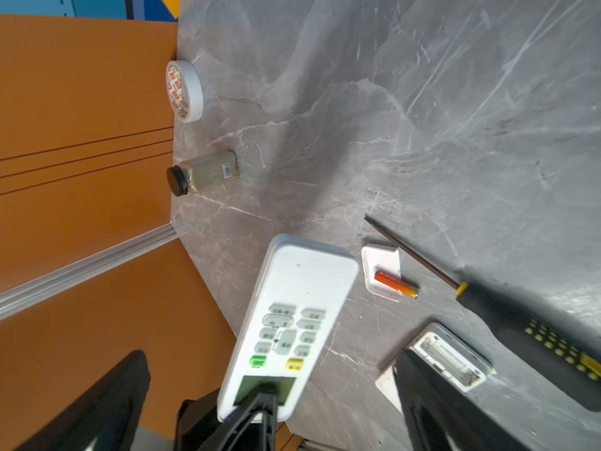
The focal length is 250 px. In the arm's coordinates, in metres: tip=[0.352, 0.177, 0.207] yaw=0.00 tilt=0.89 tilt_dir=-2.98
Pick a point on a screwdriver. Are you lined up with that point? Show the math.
Screwdriver: at (542, 339)
Where the gripper would land if lowered straight down: (456, 193)
Error right in the image ≈ 0.083 m
Error up in the image ≈ -0.066 m
Image right, in the arm's axes = (cos(yaw), sin(yaw)) = (cos(0.00), sin(0.00)) = (1.000, 0.000)
Image up, in the arm's axes = (-sin(yaw), cos(yaw)) = (0.000, 1.000)
Move = error right × image right + error up × image up = 0.083 × (1.000, 0.000) + (-0.066) × (0.000, 1.000) = (0.083, -0.066) m
Target = tip + move = (0.352, 0.177) + (0.083, -0.066) = (0.435, 0.111) m
Distance to move = √(0.083² + (-0.066)²) = 0.106 m
Lined up (within 0.02 m)? 0.106 ≥ 0.02, so no
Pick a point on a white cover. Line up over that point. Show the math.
White cover: at (380, 256)
Where the gripper would land if lowered straight down: (456, 193)
Error right in the image ≈ -0.040 m
Error up in the image ≈ -0.085 m
Image right, in the arm's axes = (cos(yaw), sin(yaw)) = (cos(0.00), sin(0.00)) = (1.000, 0.000)
Image up, in the arm's axes = (-sin(yaw), cos(yaw)) = (0.000, 1.000)
Move = error right × image right + error up × image up = -0.040 × (1.000, 0.000) + (-0.085) × (0.000, 1.000) = (-0.040, -0.085) m
Target = tip + move = (0.352, 0.177) + (-0.040, -0.085) = (0.312, 0.092) m
Distance to move = √((-0.040)² + (-0.085)²) = 0.094 m
Lined up already (within 0.02 m)? 0.094 ≥ 0.02, so no
